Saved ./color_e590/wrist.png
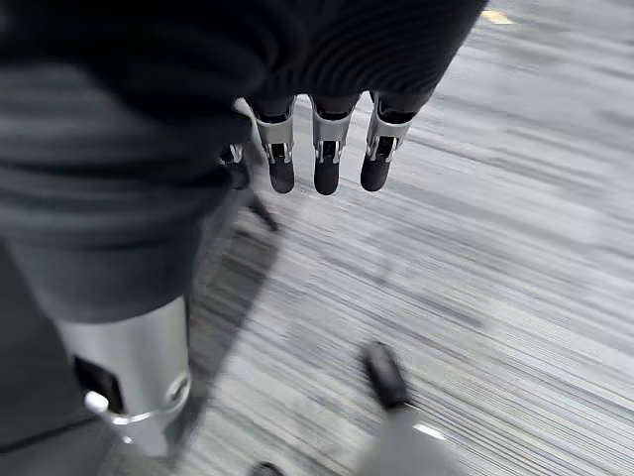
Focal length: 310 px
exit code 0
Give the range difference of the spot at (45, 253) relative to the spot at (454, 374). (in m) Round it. -0.50 metres
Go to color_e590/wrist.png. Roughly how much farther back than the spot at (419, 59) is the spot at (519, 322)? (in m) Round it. 0.49 metres
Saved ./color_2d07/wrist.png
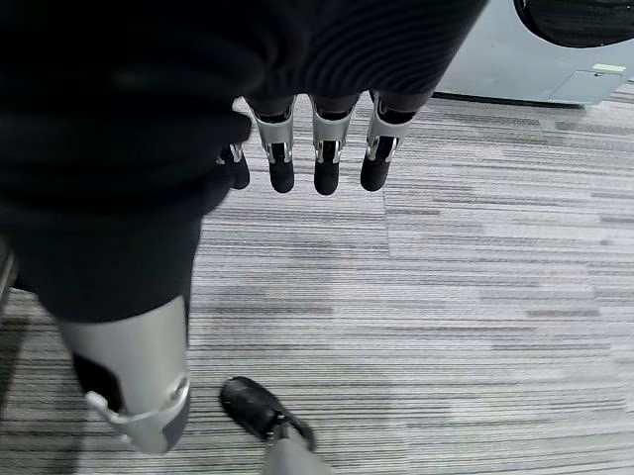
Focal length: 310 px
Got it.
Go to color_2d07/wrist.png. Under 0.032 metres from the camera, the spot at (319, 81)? No
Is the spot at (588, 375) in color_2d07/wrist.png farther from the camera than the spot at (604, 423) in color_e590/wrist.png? Yes
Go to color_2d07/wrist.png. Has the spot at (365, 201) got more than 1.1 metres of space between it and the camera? No
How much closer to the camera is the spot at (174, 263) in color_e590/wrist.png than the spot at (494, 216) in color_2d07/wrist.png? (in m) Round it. 0.64 metres
